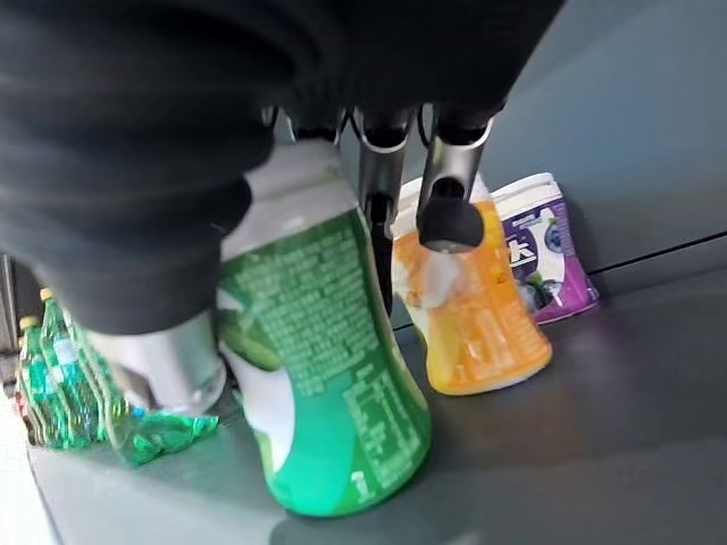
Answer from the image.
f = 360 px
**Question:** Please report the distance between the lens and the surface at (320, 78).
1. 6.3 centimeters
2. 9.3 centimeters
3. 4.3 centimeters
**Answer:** 1. 6.3 centimeters

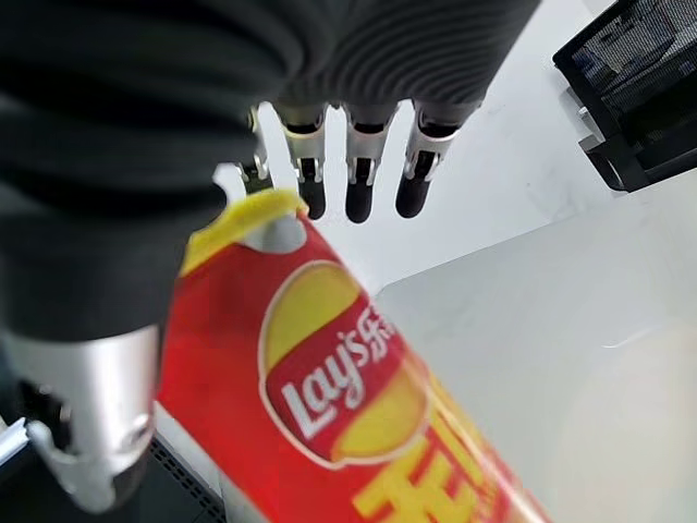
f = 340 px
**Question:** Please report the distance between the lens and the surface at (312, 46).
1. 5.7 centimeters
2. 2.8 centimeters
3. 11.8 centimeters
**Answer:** 1. 5.7 centimeters

